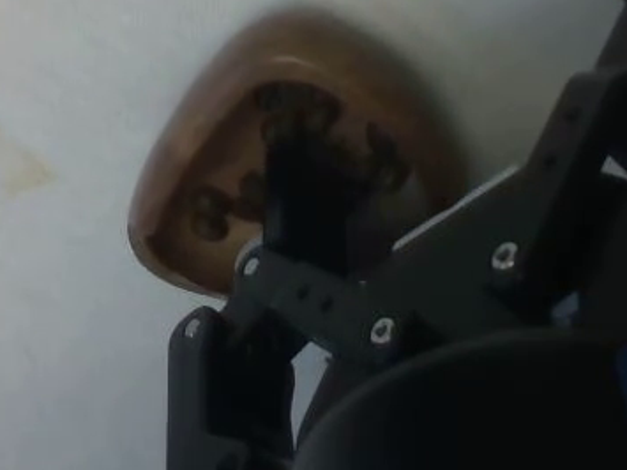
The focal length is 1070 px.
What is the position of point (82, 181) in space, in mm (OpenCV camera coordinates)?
(-65, -15, 303)

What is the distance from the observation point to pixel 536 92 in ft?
0.873

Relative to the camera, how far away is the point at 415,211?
0.932 ft

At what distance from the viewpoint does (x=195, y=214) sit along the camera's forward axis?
29.7 centimetres

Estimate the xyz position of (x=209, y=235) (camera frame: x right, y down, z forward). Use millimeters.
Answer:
(-29, 0, 302)

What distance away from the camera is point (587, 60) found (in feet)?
0.848

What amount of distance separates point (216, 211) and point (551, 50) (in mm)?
101

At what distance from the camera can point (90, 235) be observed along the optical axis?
315mm

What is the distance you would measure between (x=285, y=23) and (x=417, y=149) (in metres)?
0.044

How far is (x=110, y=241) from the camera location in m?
0.315

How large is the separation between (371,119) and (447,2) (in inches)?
1.35

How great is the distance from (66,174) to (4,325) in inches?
2.66

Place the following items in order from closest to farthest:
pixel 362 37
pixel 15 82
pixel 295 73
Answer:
1. pixel 295 73
2. pixel 362 37
3. pixel 15 82

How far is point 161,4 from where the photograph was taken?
0.265 meters

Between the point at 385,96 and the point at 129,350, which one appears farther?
the point at 129,350

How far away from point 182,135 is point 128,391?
0.408 ft

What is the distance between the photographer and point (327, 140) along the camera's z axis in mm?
279

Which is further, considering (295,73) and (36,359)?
(36,359)

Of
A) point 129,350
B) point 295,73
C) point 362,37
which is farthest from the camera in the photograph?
point 129,350

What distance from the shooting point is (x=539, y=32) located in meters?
0.256

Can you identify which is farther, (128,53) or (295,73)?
(128,53)

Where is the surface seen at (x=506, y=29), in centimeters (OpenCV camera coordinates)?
(4.6, -5.0, 25.6)
